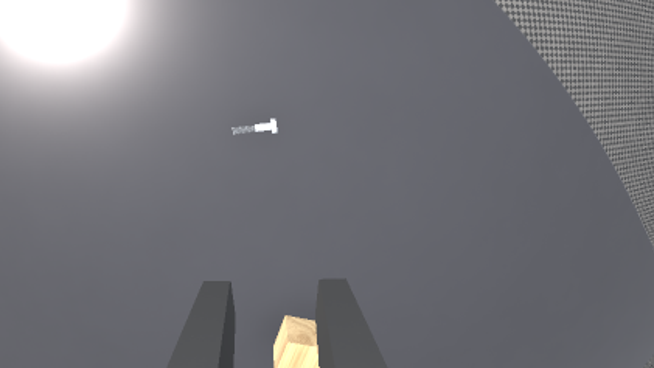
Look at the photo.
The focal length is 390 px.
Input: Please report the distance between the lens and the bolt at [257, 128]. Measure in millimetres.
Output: 293 mm.
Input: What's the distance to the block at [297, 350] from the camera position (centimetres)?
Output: 32.1 cm.
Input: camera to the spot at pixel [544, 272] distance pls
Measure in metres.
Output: 0.399 m.
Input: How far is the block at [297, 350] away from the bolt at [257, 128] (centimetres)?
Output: 19.3 cm.
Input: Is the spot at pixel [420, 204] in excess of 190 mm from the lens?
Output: Yes.
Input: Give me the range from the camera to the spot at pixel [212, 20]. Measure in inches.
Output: 10.7 in.
